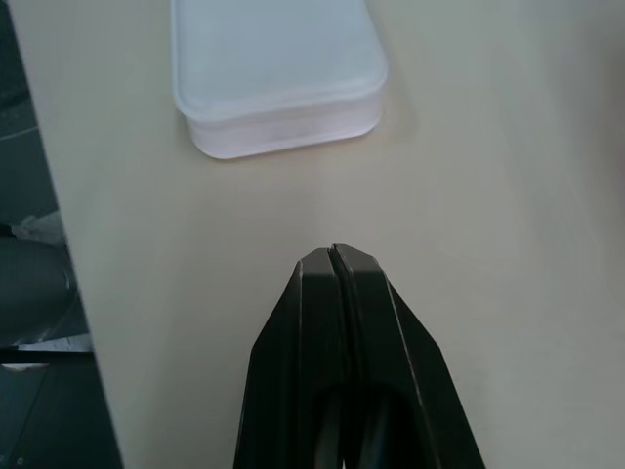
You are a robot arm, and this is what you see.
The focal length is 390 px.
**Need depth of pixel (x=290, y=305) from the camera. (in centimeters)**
7.0 cm

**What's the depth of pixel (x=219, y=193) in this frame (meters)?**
0.138 m

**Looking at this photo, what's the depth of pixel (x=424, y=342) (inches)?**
2.5 in

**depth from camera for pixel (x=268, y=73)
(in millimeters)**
126 mm

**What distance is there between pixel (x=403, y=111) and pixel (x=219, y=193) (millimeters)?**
78 mm

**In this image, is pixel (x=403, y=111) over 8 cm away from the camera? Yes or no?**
yes

